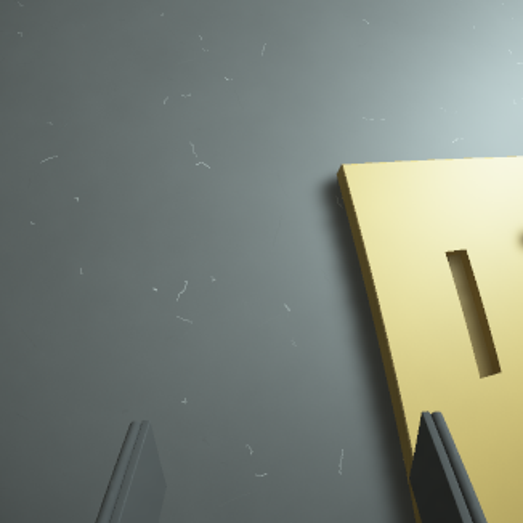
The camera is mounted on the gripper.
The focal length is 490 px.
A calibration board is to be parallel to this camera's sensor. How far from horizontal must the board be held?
About 23°.

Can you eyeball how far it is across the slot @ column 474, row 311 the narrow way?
About 1 cm.

